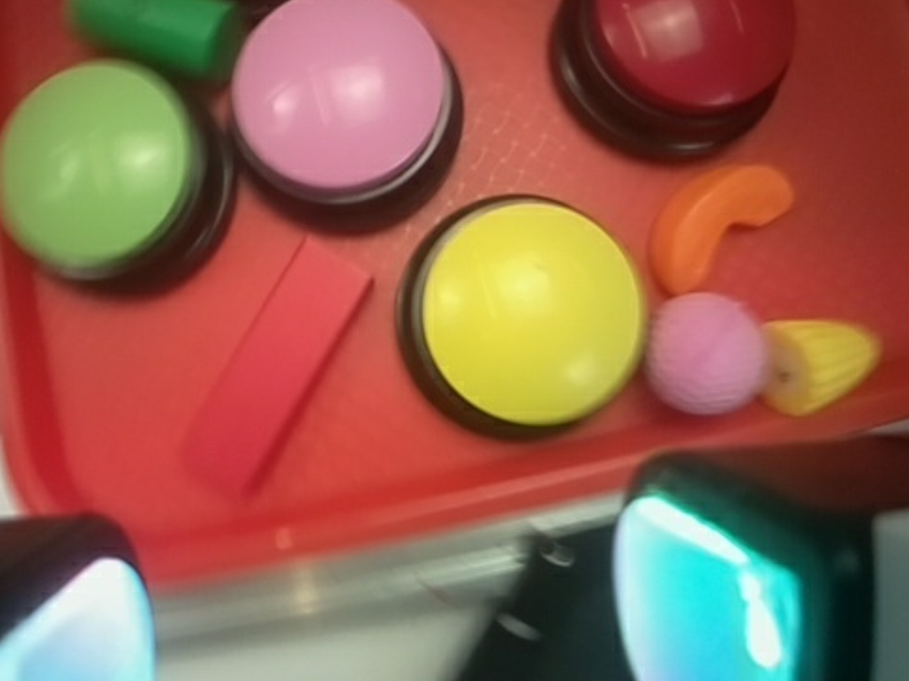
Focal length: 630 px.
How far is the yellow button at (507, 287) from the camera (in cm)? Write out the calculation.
Physical span ≈ 8.3 cm
Edges: (449, 229), (614, 395)
Apparent span = √((614 − 449)² + (395 − 229)²) = 234 px
Distance from the camera = focal length × physical span / apparent span = 630 × 8.3 / 234 = 22.3 cm
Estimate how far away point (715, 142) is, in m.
0.245
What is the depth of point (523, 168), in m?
0.259
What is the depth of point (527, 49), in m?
0.261
